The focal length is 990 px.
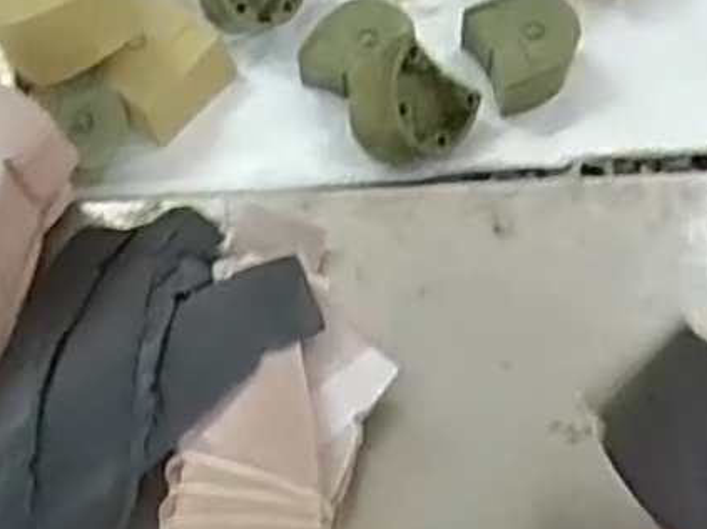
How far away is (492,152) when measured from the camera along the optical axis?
1.358ft

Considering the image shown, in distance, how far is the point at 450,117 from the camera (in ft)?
1.331

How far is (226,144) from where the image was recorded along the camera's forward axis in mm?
422

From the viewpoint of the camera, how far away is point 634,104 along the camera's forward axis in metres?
0.421

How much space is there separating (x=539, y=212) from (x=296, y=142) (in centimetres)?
10.8

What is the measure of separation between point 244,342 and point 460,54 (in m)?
0.185

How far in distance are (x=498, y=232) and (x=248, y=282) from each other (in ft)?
0.336

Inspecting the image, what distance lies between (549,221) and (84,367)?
0.181 meters

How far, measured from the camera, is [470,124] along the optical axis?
0.412 m

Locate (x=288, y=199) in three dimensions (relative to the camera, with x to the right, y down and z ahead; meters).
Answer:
(-0.026, -0.026, 0.393)

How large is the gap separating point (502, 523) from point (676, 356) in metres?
0.112

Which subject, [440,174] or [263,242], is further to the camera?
[440,174]

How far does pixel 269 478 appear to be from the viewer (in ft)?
1.019

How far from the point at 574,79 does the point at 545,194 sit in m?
0.071

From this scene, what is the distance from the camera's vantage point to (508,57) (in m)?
0.418

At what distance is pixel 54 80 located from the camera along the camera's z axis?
402 millimetres

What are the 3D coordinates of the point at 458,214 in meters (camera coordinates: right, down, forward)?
(0.040, -0.019, 0.382)

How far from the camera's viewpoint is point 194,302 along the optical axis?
1.098ft

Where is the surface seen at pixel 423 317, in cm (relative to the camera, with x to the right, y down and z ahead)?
(2.6, 2.0, 36.6)
